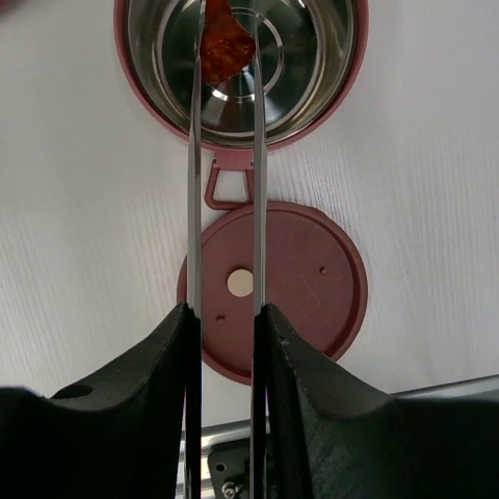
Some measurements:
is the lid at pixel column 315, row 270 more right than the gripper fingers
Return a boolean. true
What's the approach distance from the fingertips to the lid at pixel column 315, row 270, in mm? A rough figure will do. 110 mm
